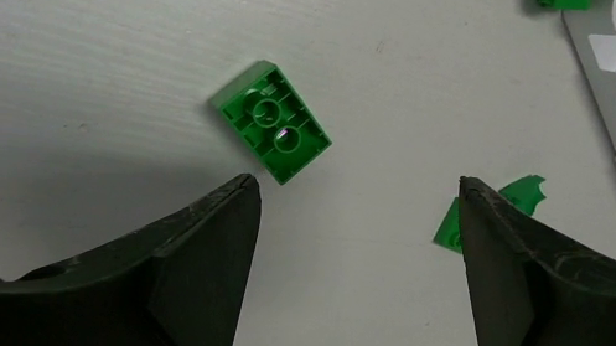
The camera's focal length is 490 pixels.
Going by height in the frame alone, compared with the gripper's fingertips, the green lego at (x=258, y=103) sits higher.
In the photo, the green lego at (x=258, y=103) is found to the left of the gripper.
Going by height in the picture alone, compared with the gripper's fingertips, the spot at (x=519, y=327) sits lower.
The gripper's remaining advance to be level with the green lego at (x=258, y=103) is 6.2 centimeters.
